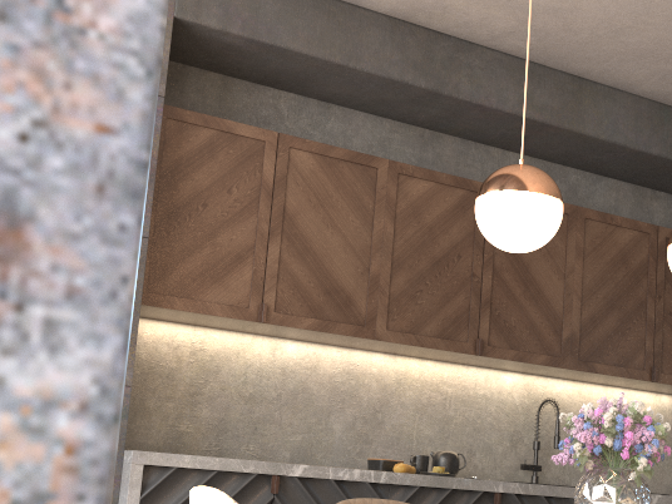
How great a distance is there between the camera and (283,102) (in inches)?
215

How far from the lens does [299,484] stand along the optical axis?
14.9 ft

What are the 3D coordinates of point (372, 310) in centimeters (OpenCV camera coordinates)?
(17, 27, 510)

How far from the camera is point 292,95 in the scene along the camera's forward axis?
5.49 m

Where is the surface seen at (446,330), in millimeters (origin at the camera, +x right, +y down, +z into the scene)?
(530, 375, 5265)

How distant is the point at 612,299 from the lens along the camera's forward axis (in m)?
5.75

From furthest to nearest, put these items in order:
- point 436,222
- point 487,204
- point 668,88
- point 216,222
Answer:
point 668,88, point 436,222, point 216,222, point 487,204

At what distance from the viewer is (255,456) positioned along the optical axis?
5.10m

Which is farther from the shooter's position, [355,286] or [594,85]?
[594,85]

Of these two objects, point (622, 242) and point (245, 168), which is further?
point (622, 242)

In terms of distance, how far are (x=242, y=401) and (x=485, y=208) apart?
2492 mm

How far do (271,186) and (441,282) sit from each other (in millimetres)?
961

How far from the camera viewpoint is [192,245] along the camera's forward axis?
4771 mm

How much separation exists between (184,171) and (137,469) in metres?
1.30

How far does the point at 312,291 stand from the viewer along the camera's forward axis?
498cm

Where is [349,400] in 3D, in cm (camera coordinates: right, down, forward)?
(6, 72, 536)

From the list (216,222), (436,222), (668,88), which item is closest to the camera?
(216,222)

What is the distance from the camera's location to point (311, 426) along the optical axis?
17.2ft

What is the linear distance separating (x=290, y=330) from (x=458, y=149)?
4.99 feet

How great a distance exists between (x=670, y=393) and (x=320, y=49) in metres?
2.87

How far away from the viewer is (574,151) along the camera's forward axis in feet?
19.4

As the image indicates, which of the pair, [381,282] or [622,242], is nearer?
[381,282]

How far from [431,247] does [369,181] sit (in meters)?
0.44
